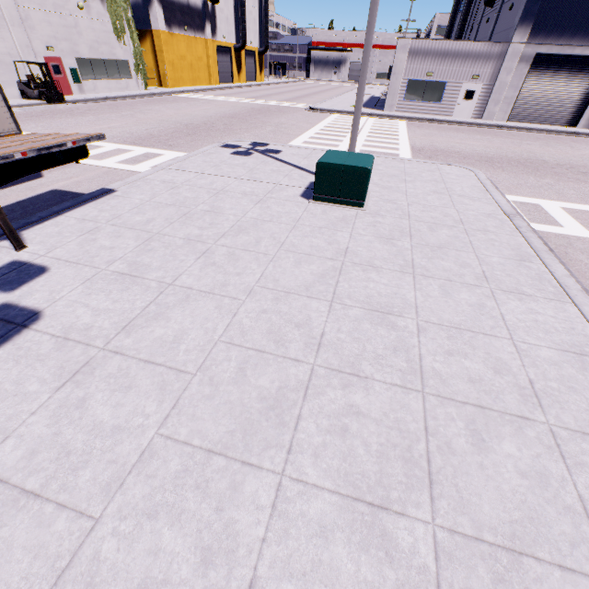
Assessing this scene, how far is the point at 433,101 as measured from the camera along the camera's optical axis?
24953 mm

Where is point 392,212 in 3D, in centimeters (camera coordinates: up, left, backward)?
(208, -248, -745)

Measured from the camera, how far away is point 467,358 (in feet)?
12.2

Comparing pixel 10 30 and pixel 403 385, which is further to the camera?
pixel 10 30

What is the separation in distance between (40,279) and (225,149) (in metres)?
9.20

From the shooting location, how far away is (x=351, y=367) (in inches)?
138

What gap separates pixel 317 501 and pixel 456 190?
9.56 meters

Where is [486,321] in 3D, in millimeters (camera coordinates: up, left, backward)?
(-396, -2797, -4293)

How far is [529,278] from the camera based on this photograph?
5.29m

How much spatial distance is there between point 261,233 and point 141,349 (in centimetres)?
346

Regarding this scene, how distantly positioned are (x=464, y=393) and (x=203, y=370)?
2.95m

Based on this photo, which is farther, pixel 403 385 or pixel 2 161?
pixel 2 161

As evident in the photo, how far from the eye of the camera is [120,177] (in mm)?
9359

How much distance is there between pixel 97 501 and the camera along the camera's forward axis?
235cm

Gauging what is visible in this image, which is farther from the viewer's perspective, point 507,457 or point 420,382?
point 420,382

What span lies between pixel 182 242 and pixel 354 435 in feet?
15.2

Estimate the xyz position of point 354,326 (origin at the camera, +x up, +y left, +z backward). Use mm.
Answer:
(-439, -833, -4070)

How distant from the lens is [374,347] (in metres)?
3.78

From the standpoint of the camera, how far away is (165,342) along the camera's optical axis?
3.68 m

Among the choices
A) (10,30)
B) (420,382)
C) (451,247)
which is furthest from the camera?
(10,30)

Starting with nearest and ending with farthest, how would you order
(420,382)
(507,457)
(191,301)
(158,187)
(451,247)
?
(507,457)
(420,382)
(191,301)
(451,247)
(158,187)

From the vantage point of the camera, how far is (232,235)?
19.9ft

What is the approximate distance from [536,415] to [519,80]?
99.5 ft
